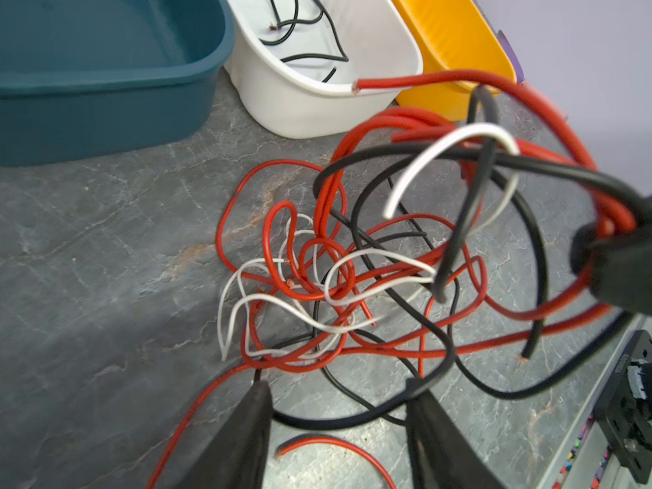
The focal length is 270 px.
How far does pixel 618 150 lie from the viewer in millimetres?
464

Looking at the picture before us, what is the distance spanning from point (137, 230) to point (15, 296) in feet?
0.183

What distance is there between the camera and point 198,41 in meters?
0.192

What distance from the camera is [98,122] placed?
0.137 meters

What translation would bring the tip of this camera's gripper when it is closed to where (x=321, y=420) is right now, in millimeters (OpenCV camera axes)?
(-4, 45, 65)

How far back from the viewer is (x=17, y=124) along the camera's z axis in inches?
4.70

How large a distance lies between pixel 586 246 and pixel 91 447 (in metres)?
0.202

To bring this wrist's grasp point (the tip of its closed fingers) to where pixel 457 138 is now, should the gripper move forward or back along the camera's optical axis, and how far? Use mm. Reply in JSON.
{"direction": "back", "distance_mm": 33}

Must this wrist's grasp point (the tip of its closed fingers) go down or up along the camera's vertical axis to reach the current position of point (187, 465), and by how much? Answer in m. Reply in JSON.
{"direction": "down", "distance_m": 0.052}

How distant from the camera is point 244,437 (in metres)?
0.069

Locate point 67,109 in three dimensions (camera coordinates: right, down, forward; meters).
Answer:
(-0.113, -0.055, 0.123)

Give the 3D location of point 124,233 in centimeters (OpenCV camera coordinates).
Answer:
(-11.5, -0.6, 16.0)

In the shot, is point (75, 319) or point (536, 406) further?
point (536, 406)

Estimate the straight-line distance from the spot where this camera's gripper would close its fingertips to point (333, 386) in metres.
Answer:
0.091

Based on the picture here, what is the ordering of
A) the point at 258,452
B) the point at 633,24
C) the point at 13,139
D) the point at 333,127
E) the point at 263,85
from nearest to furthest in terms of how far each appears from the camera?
the point at 258,452 → the point at 13,139 → the point at 263,85 → the point at 333,127 → the point at 633,24

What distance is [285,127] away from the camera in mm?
209

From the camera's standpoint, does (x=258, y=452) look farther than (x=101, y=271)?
No

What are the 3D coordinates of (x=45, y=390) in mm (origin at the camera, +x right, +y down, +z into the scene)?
(-125, 61, 127)

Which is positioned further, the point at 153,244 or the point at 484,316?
the point at 484,316

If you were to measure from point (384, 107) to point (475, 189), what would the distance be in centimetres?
20.2

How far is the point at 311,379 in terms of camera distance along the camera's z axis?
0.175 meters

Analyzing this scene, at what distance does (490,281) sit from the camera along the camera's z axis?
277 mm

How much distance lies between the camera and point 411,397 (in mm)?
87

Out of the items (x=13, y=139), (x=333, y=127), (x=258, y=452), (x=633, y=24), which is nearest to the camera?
(x=258, y=452)

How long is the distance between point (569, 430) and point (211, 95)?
402 mm

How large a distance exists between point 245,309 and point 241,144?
0.116 metres

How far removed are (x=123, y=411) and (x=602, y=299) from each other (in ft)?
0.631
